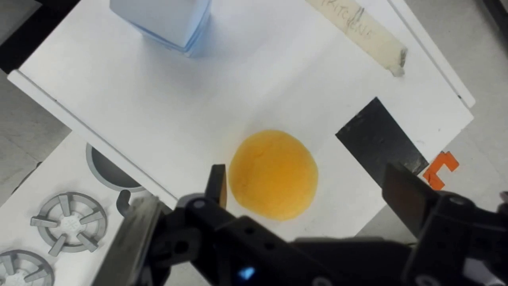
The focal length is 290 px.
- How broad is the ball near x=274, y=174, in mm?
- Approximately 66 mm
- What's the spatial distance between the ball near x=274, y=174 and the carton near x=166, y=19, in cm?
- Approximately 11.5 cm
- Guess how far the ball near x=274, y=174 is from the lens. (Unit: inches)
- Approximately 7.8 in
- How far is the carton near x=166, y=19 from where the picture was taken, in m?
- Approximately 0.140 m
